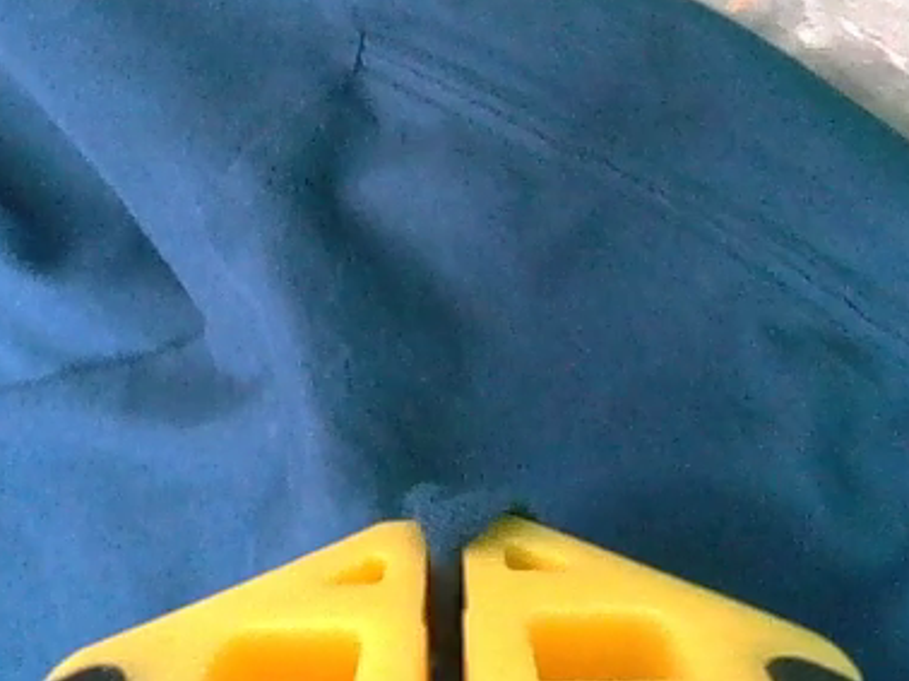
Move the jaws to point at the navy cloth at pixel 503,253: how far each way? Answer in m. Use a full sentence.
For the TCP to aim directly at the navy cloth at pixel 503,253, the required in-plane correction is 0.010 m right and 0.004 m up.
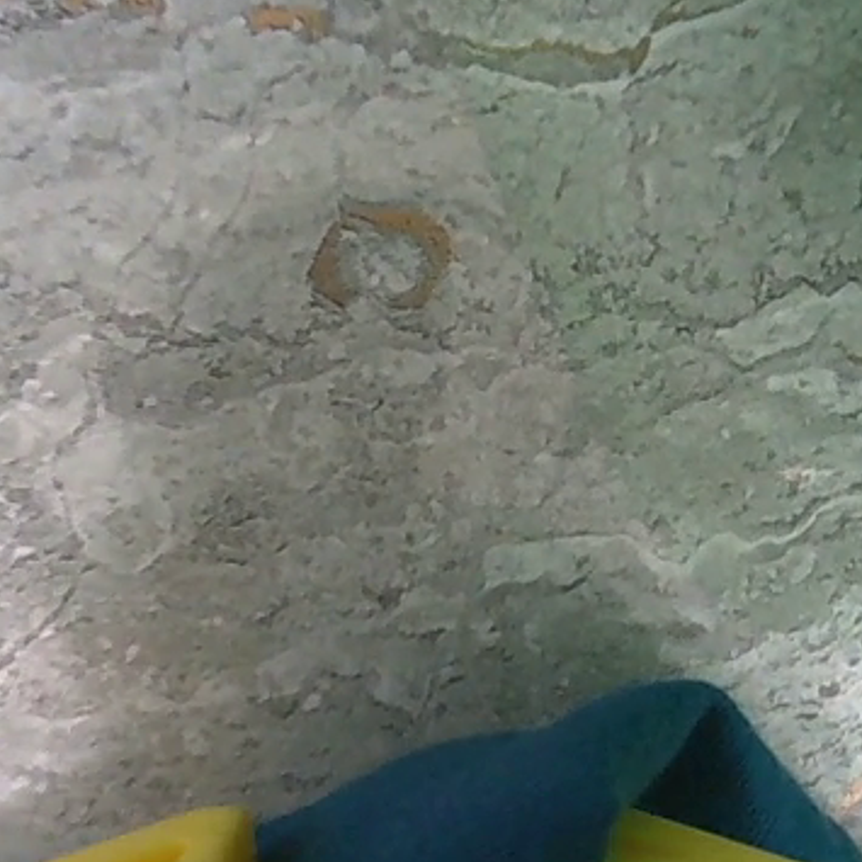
Move the jaws to point at the navy cloth at pixel 668,753: how far each way? Answer in m. Use a full sentence.
For the TCP to aim directly at the navy cloth at pixel 668,753, the required in-plane correction is 0.026 m right and 0.010 m up.
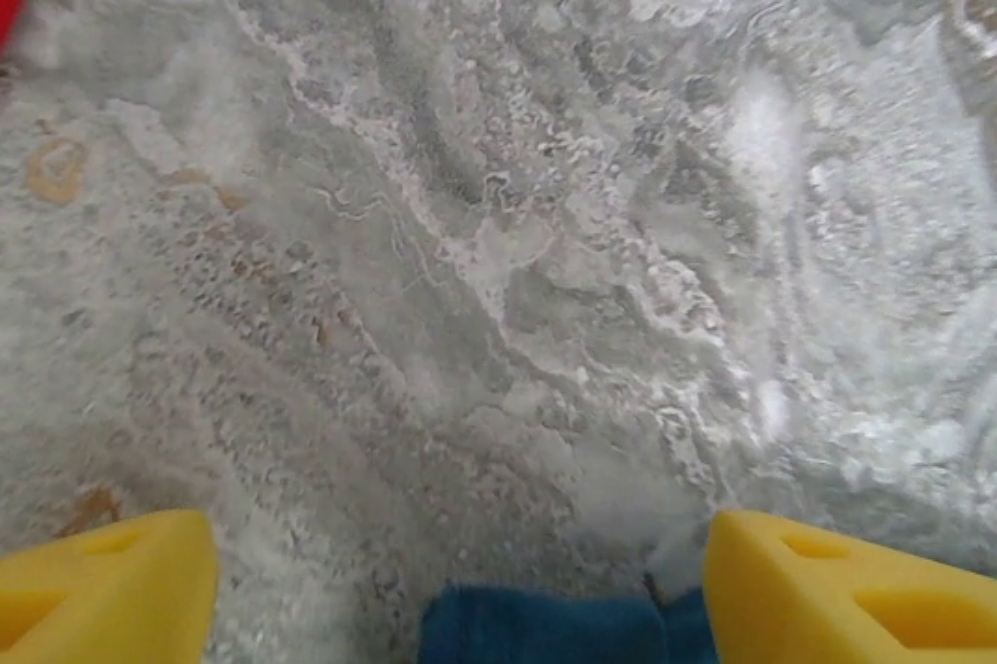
Move the jaws to point at the blue cloth at pixel 543,659: how far each way? Answer in m. Use a full sentence.
For the TCP to aim directly at the blue cloth at pixel 543,659, the required in-plane correction is 0.011 m right and 0.010 m down.
